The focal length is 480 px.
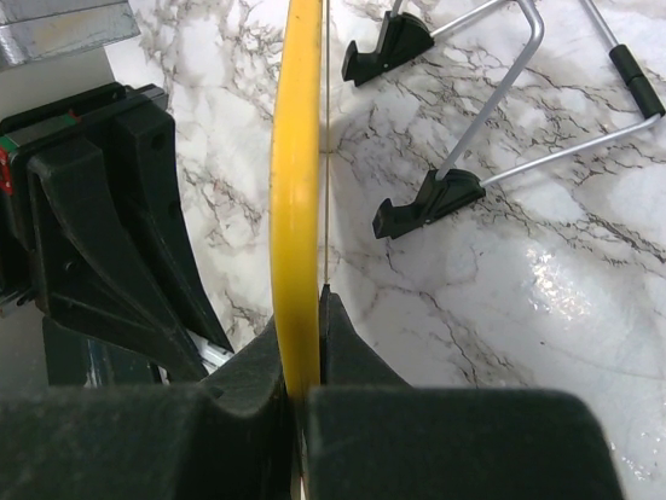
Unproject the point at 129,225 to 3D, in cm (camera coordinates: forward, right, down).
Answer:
(20.3, -8.7, -1.1)

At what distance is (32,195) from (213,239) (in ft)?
0.845

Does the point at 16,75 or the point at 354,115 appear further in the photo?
the point at 354,115

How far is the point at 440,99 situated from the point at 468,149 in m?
0.050

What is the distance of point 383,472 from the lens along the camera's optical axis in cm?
3.0

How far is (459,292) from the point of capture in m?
0.296

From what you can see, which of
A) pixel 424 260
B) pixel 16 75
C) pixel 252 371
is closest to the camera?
pixel 252 371

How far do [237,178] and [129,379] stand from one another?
7.85 inches

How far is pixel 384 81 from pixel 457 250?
0.159 m

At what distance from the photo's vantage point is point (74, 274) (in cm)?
20.4

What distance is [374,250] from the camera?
0.335 metres

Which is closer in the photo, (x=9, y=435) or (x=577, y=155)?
(x=9, y=435)

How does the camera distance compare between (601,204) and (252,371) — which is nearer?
(252,371)

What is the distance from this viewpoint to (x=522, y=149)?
304 mm

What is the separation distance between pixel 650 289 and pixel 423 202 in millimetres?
131

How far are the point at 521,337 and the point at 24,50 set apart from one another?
261mm

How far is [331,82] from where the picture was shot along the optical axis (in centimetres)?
40.7

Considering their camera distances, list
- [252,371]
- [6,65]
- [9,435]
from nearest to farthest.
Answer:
[9,435] < [252,371] < [6,65]

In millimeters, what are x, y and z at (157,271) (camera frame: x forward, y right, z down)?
(211, -78, 9)

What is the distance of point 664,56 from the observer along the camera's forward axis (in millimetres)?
280

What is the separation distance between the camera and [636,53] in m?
0.288

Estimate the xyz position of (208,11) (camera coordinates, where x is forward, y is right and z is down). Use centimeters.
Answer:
(53.9, -14.4, -27.5)

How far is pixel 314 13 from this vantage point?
88mm
